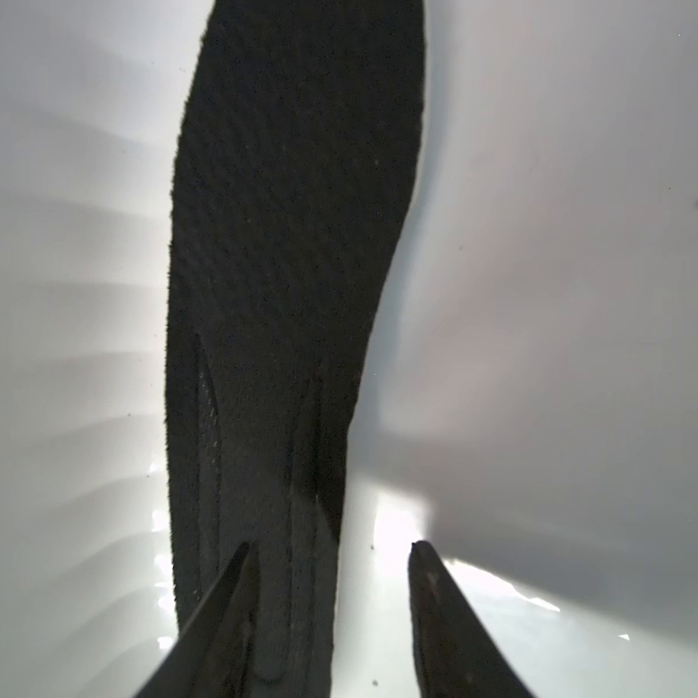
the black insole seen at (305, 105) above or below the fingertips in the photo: Above.
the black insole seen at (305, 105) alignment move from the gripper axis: Left: 8 millimeters; up: 93 millimeters.
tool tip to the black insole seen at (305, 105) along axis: 51 millimeters.
